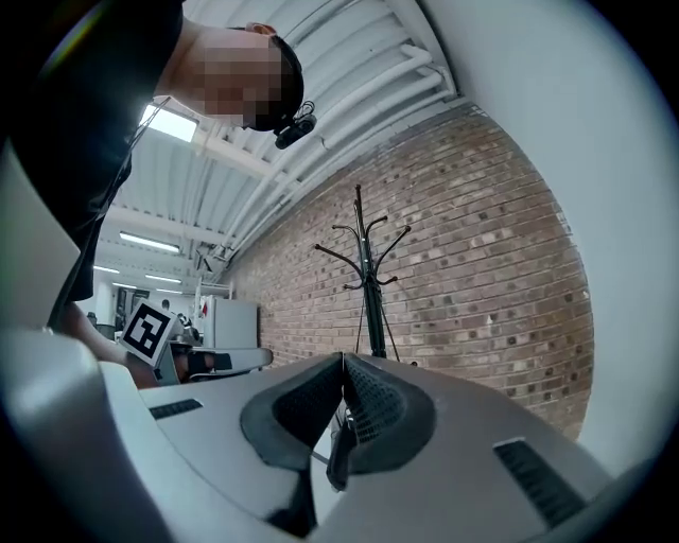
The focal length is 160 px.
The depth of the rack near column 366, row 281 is 0.6 m.
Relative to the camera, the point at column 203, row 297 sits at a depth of 2.3 m.
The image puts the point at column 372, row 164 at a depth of 1.1 m.
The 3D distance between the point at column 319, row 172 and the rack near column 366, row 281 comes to 1.3 m.
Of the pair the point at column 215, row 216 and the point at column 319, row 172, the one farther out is the point at column 215, row 216.
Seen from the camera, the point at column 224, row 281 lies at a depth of 3.5 m.
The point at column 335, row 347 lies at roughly 1.0 m from the camera.
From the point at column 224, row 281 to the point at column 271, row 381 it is 4.5 m.
